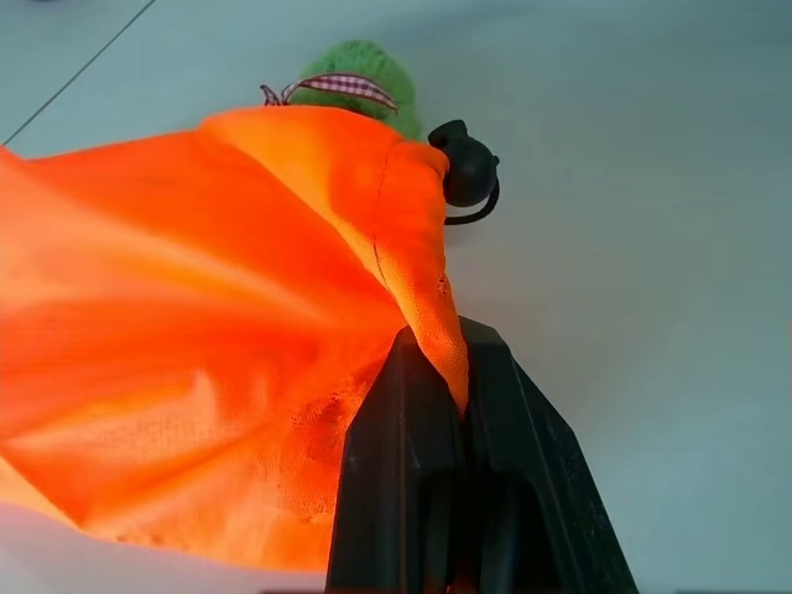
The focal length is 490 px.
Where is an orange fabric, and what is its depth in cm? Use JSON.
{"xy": [213, 284], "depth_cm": 13.0}
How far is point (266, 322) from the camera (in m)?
0.124
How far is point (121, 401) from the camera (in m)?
0.130
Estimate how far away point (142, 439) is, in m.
0.126
